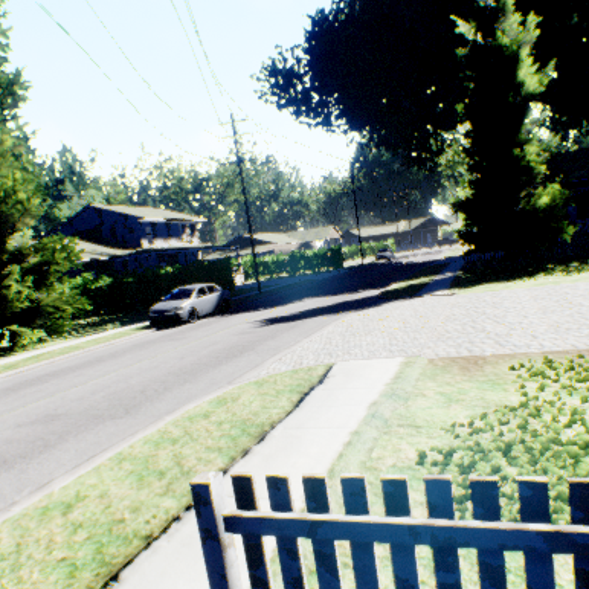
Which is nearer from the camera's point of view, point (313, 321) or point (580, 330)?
point (580, 330)

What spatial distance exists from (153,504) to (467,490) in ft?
10.1

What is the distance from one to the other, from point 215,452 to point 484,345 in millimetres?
6243

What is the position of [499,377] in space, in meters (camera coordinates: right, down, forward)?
(3.29, 1.34, 7.49)

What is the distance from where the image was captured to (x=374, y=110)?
4555 centimetres

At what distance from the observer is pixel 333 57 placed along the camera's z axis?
4633 cm

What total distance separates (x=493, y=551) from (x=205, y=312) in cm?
2192

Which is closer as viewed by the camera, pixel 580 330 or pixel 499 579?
pixel 499 579

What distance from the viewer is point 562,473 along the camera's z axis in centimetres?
422

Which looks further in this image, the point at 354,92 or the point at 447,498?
the point at 354,92

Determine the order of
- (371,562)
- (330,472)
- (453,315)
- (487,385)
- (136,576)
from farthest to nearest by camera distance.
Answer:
(453,315), (487,385), (330,472), (136,576), (371,562)

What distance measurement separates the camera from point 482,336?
10634mm

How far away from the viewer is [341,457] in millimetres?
5243

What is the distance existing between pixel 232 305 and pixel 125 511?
23141mm

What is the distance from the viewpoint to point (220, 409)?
7.79 meters

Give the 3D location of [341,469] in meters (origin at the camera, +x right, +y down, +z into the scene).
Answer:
(0.50, 1.83, 4.94)

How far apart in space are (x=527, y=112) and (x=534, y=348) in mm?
17367

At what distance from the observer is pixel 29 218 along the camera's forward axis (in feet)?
73.1

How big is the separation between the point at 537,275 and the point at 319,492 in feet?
72.6

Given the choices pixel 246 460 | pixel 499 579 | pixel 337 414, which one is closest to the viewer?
pixel 499 579

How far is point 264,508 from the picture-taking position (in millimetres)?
4407

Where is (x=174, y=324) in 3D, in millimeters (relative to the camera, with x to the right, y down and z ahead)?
(-5404, 1449, 22776)

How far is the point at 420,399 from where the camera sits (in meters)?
7.08
